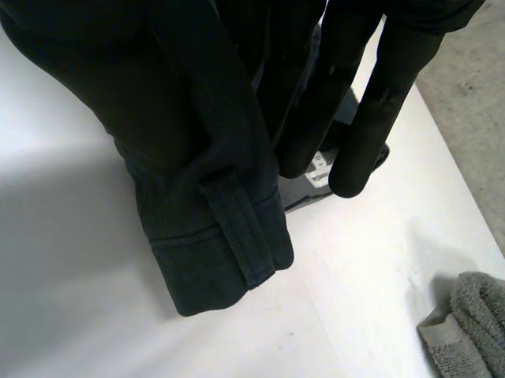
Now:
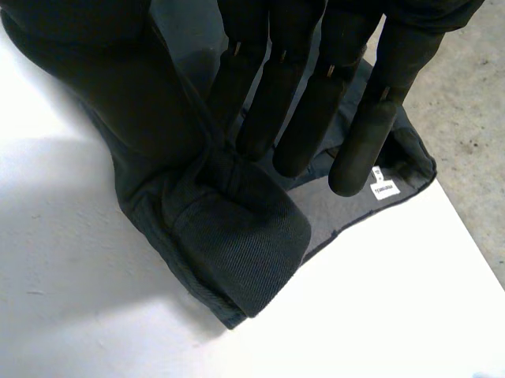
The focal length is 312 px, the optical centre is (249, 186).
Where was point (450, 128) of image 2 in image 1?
[449, 72]
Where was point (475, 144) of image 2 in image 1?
[470, 87]
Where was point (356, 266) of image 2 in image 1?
[358, 209]
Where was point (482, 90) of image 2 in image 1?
[482, 34]
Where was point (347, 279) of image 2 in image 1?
[352, 219]
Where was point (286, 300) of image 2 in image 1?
[315, 236]
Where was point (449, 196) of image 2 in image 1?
[443, 134]
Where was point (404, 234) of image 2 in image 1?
[396, 178]
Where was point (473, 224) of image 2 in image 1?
[461, 158]
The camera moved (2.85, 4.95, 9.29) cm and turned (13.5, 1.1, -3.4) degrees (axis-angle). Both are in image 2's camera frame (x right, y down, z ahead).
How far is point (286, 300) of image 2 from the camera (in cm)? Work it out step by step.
Match in image 1: (315, 236)
Lens distortion: small
Corrected for the turn = (315, 236) rotated by (-13.5, -1.1, 3.4) degrees = (308, 320)
Disparity in x = 308 − 286 = 22 px
Pixels from centre = 308 − 249 = 59 px
Depth = (focal length × move right − pixels from centre × move ahead) ÷ disparity = (312 × 2.85 − 59 × 9.29) ÷ 22 = (889.2 − 548.11) ÷ 22 = 341.09 ÷ 22 = 15.5 cm
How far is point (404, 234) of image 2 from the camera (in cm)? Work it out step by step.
Match in image 1: (396, 178)
Lens distortion: small
Corrected for the turn = (396, 178) rotated by (-13.5, -1.1, 3.4) degrees = (390, 261)
Disparity in y = 261 − 234 = 27 px
Pixels from centre = 261 − 186 = 75 px
Depth = (focal length × move down − pixels from centre × move ahead) ÷ disparity = (312 × 4.95 − 75 × 9.29) ÷ 27 = (1544.4 − 696.75) ÷ 27 = 847.65 ÷ 27 = 31.4 cm
